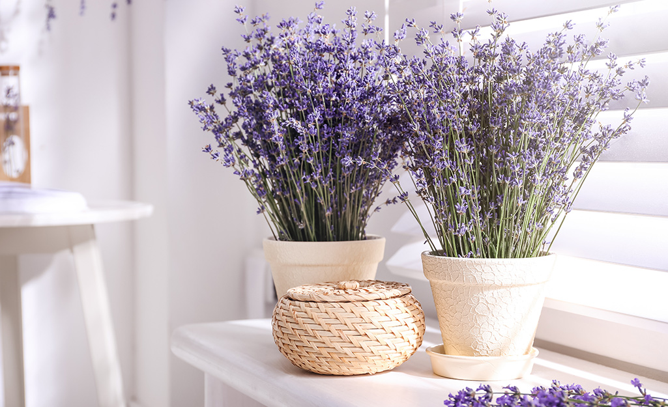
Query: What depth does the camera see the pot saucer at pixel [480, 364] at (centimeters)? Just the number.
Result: 101.4
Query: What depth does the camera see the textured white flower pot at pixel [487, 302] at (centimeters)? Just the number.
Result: 100.5
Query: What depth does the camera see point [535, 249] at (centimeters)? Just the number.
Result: 102.8
